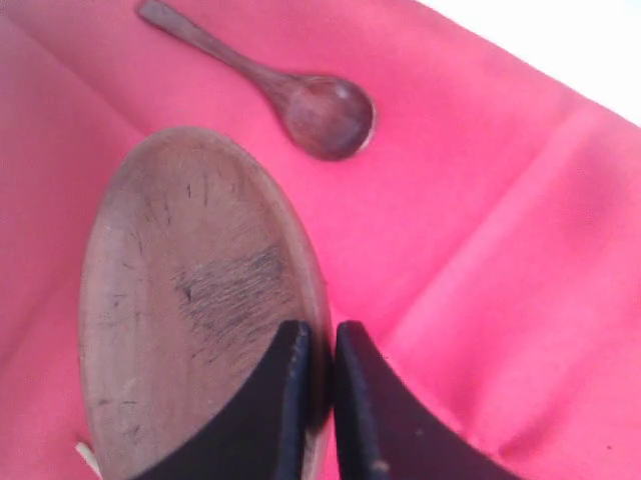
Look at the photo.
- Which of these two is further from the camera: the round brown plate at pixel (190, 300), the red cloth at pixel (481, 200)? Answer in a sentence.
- My answer is the red cloth.
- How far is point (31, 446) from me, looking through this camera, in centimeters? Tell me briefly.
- Roughly 27.6cm.
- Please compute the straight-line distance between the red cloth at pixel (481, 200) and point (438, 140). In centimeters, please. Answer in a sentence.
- The distance is about 3.6cm.
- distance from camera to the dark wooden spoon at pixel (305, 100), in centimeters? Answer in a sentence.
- That's 25.2cm.
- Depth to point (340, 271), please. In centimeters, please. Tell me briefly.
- 24.0cm, roughly.
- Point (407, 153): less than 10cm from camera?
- No.
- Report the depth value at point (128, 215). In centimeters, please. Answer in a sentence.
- Its depth is about 17.4cm.
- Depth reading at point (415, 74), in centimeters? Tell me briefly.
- Close to 24.5cm.
